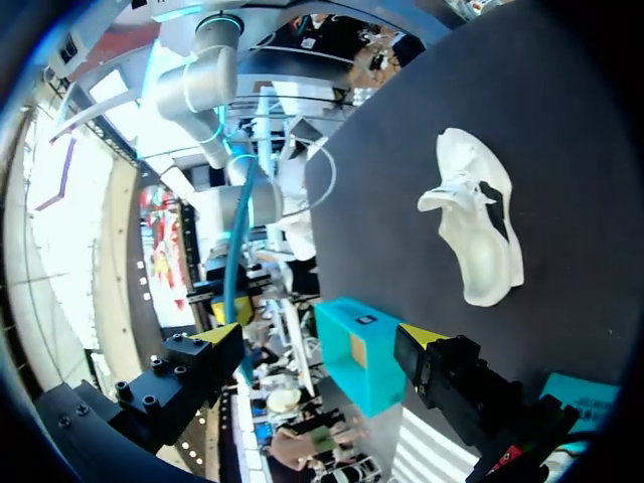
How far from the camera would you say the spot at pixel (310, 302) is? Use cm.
253.7 centimeters.
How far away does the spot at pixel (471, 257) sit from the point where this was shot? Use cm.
25.6 centimeters.
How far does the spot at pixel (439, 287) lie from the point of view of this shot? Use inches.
16.0 inches.
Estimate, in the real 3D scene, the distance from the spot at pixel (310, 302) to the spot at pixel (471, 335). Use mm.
2310 millimeters.
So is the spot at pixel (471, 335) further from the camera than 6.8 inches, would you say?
Yes.
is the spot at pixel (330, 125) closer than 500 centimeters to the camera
Yes.
